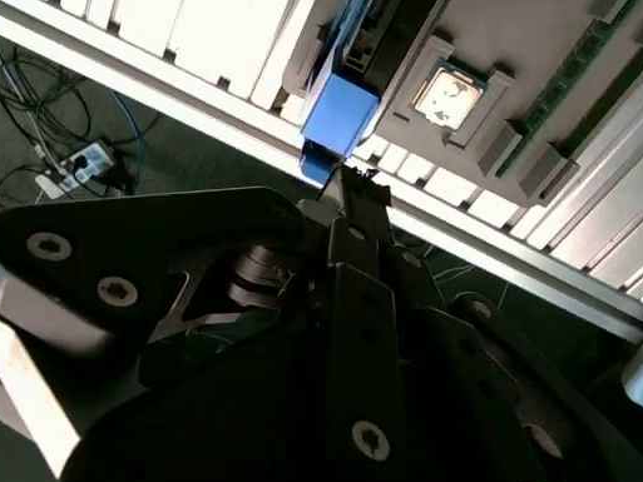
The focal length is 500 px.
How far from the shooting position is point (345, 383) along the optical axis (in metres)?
0.074

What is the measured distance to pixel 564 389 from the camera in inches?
4.11

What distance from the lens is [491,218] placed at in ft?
1.261

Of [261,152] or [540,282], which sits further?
[540,282]

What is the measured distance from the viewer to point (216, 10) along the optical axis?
0.311m

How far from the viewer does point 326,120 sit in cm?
18.4

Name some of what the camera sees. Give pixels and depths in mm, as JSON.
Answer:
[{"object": "processor", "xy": [445, 97], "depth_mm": 316}, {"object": "green memory stick", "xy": [582, 58], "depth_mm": 295}, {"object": "grey fixture plate", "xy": [530, 14], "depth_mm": 299}, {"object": "disk", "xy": [396, 9], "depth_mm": 167}]

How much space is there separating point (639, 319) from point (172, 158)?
1.092 meters

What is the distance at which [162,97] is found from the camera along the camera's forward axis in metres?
0.341

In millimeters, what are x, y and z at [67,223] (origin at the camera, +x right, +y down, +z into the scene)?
(-42, -3, 80)

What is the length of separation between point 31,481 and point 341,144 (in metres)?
1.427

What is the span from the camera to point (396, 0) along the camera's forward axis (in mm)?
165

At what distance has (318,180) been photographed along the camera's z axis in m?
0.195

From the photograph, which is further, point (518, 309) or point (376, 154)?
point (518, 309)

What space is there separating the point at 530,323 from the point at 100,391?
1645 mm

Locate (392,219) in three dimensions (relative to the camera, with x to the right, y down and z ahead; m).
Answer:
(0.055, -0.017, 0.389)

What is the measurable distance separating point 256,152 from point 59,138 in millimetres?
1091
